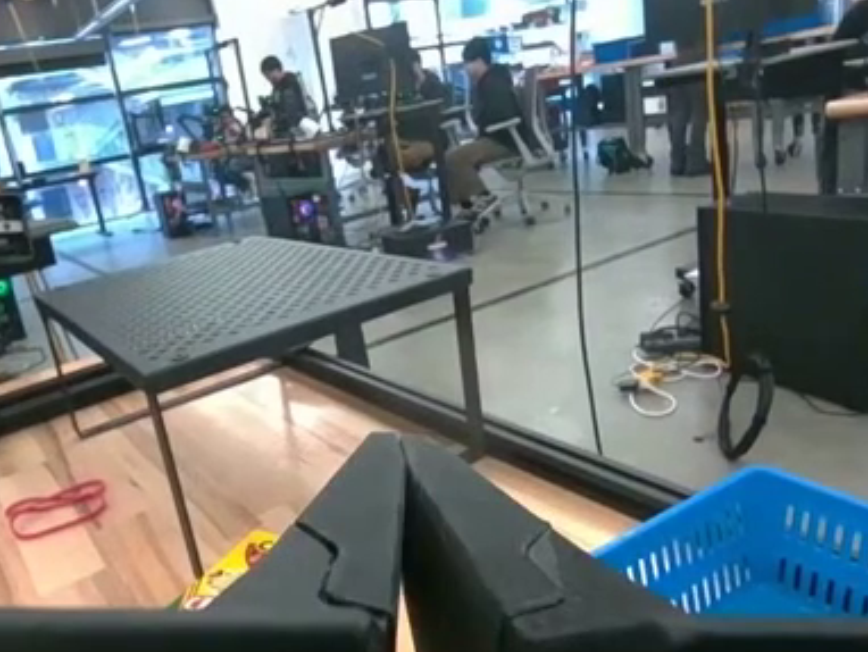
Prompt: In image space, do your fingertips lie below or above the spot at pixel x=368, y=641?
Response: above

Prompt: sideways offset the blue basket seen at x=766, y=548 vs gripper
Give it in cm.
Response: 18.8 cm right

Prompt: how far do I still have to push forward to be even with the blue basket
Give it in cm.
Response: around 18.8 cm

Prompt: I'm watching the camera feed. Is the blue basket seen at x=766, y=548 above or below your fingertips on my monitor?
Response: below

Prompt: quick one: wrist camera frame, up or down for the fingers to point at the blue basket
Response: down

